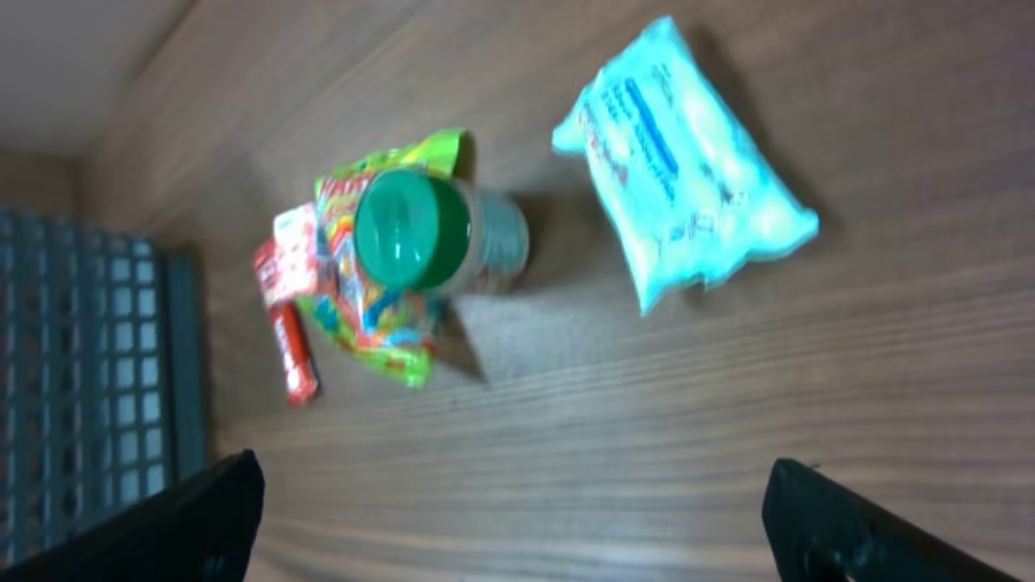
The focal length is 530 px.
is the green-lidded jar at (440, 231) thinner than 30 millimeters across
Nope
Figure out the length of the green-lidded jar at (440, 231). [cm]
9.9 centimeters
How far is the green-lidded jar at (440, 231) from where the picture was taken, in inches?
10.1 inches
